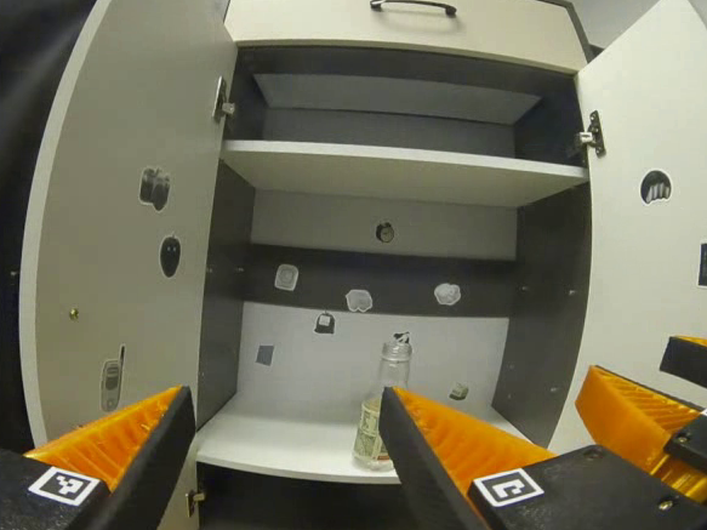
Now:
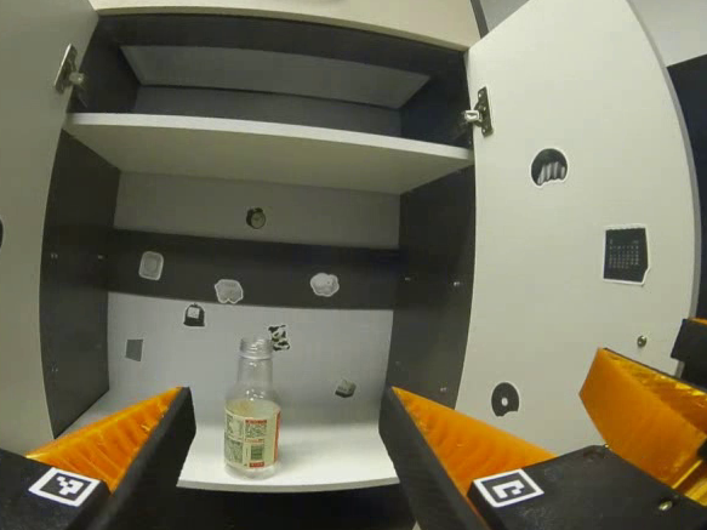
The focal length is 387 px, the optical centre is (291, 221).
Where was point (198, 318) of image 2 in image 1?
[328, 325]
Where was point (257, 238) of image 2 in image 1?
[386, 251]
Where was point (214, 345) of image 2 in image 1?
[341, 350]
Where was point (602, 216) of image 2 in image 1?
[698, 231]
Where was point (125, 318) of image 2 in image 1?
[258, 326]
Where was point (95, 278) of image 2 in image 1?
[233, 289]
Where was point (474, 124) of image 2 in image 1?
[588, 145]
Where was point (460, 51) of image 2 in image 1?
[569, 75]
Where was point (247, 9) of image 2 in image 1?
[376, 41]
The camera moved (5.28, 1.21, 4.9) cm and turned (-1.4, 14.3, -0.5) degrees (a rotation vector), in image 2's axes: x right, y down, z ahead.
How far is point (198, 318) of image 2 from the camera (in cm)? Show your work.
Match in image 1: (328, 325)
Lens distortion: too large to triangulate
Depth ≈ 58.8 cm
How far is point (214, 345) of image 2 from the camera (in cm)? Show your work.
Match in image 1: (341, 350)
Lens distortion: too large to triangulate
Depth ≈ 58.6 cm
